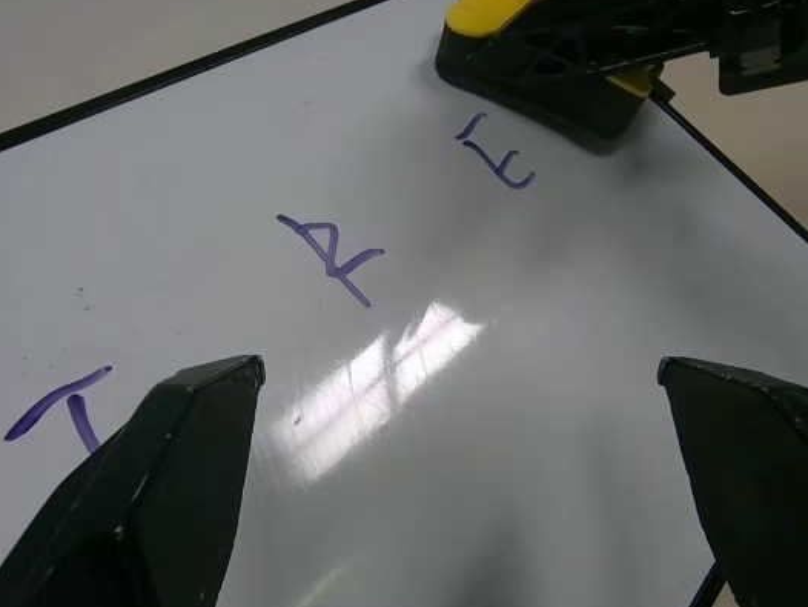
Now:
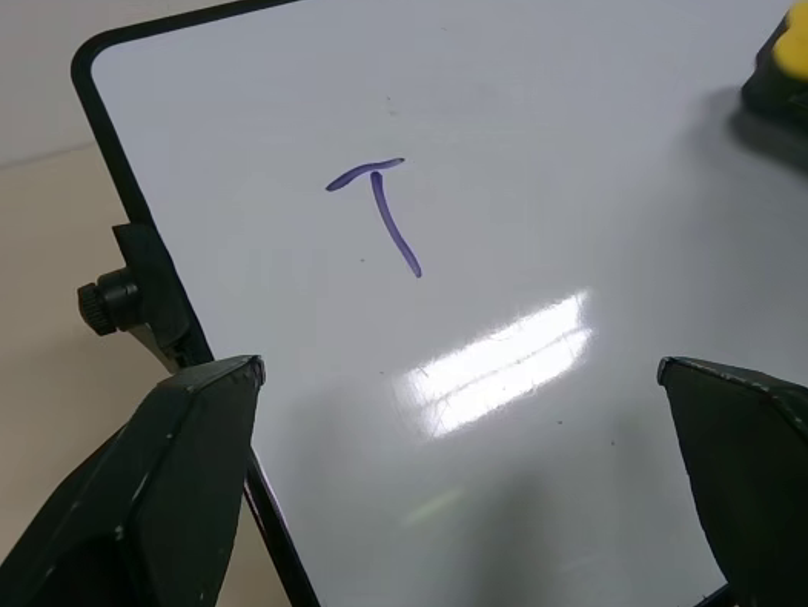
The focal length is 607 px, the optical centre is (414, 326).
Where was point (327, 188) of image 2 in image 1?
[7, 437]
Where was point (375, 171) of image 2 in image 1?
[73, 394]
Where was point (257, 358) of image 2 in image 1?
on the gripper
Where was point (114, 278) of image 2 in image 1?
out of view
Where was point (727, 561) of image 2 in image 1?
on the gripper
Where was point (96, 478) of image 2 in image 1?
on the gripper
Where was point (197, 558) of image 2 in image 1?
on the gripper
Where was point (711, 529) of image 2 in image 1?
on the gripper
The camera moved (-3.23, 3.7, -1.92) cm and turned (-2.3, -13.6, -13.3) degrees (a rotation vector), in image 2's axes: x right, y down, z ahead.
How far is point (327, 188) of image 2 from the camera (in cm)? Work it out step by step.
Match in image 1: (7, 437)
Lens distortion: small
With the camera's turn undone = (7, 437) rotated by (2.3, 13.6, 13.3) degrees = (181, 331)
Parallax in x = 181 − 327 = -146 px
Pixels from centre = 181 − 414 = -233 px
Depth = (focal length × move right − pixels from centre × move ahead) / parallax = (607 × (-3.23) − (-233) × (-1.92)) / (-146) = (-1960.61 − 447.36) / (-146) = -2407.97 / (-146) = 16.5 cm
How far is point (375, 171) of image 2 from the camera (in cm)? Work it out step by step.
Match in image 1: (73, 394)
Lens distortion: small
With the camera's turn undone = (73, 394) rotated by (2.3, 13.6, 13.3) degrees = (239, 307)
Parallax in x = 239 − 375 = -136 px
Pixels from centre = 239 − 414 = -175 px
Depth = (focal length × move right − pixels from centre × move ahead) / parallax = (607 × (-3.23) − (-175) × (-1.92)) / (-136) = (-1960.61 − 336) / (-136) = -2296.61 / (-136) = 16.9 cm
